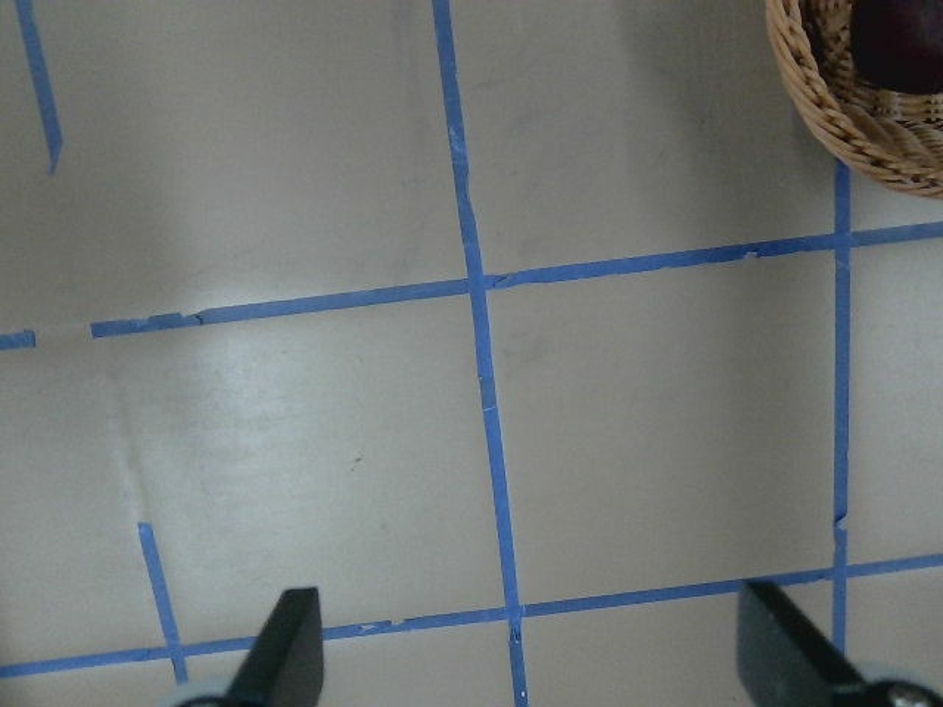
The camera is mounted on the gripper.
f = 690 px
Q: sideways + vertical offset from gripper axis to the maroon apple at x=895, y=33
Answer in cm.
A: right: 20.6 cm, up: 20.2 cm
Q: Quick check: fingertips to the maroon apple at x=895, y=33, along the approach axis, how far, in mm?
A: approx. 217 mm
